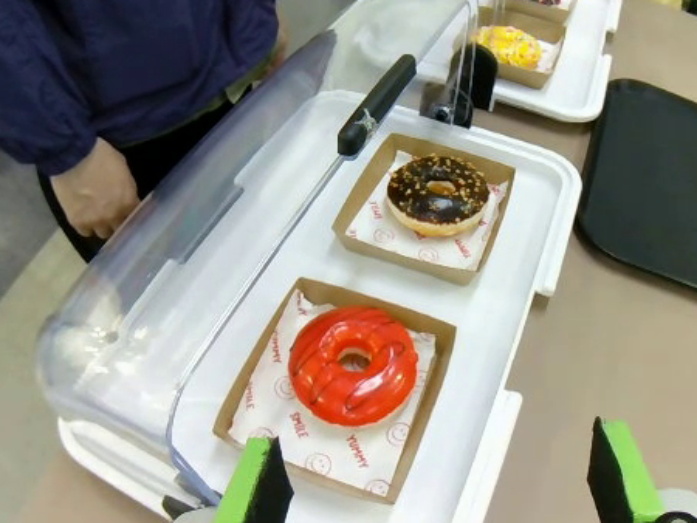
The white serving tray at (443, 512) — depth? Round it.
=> Around 35 centimeters.
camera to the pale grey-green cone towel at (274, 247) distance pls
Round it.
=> I'd need a view that shows the pale grey-green cone towel, and this one doesn't.
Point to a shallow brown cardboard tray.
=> (302, 468)
